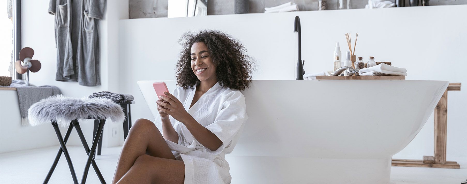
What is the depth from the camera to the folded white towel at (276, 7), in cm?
318.8
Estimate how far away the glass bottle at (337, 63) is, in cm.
197.7
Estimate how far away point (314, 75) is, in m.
2.066
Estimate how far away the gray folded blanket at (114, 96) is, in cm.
268.0
